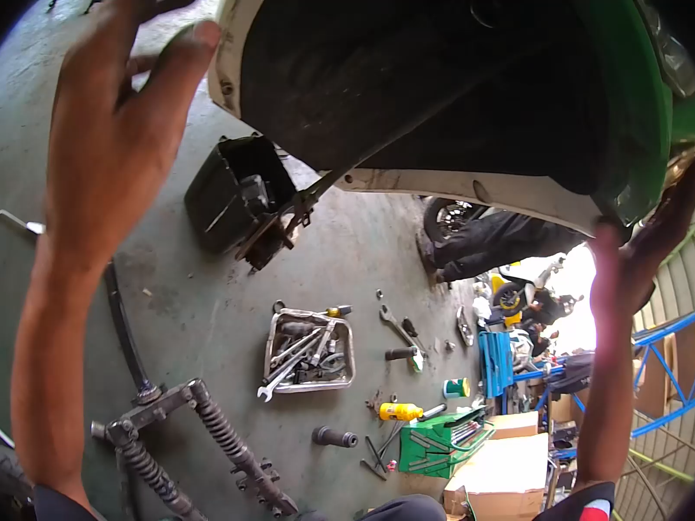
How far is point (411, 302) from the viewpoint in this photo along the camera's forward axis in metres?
1.238

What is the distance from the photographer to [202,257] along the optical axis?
54.7 centimetres

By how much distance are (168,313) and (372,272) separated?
0.766 m

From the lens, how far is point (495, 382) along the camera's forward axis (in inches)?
67.79

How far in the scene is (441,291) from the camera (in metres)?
1.622

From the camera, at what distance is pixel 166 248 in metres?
0.472

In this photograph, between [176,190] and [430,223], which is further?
[430,223]

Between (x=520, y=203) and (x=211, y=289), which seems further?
(x=211, y=289)

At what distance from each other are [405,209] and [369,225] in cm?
46.5

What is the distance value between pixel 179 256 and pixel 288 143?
333 mm

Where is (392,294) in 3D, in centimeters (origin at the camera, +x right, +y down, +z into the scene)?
(18.9, 14.4, 111.6)

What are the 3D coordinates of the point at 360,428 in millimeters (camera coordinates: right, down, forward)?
(46, 556, 757)

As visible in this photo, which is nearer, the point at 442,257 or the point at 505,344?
the point at 442,257

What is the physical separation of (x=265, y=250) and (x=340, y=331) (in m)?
0.471

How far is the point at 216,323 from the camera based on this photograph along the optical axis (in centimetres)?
52.5

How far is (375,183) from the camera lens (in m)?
0.450

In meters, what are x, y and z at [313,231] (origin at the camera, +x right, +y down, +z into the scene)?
(-0.109, -0.093, 0.858)

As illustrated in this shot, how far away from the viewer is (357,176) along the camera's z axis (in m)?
0.460

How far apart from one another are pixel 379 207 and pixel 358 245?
340 mm

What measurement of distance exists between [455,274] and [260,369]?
131.8cm

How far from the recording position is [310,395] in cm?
64.2

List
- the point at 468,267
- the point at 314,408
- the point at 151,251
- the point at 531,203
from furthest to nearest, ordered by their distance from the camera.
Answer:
the point at 468,267 → the point at 314,408 → the point at 151,251 → the point at 531,203

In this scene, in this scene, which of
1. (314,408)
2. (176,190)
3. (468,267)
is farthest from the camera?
(468,267)
